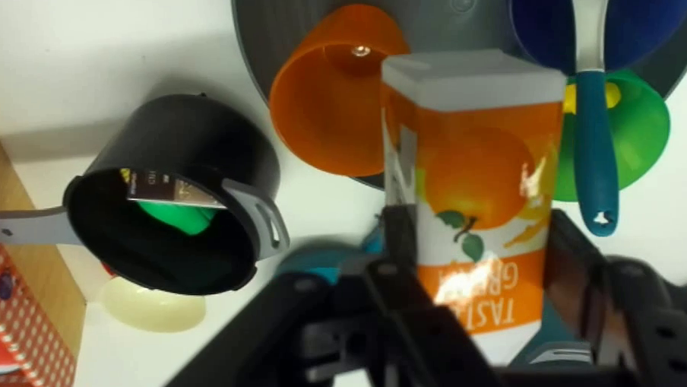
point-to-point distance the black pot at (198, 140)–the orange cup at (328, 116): 77 millimetres.
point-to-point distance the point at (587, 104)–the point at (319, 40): 124 millimetres.
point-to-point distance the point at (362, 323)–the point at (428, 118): 54 millimetres.
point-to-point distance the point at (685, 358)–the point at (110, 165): 286 millimetres.
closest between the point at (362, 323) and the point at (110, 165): The point at (362, 323).
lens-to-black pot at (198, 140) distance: 330 millimetres.
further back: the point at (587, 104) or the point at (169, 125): The point at (169, 125).
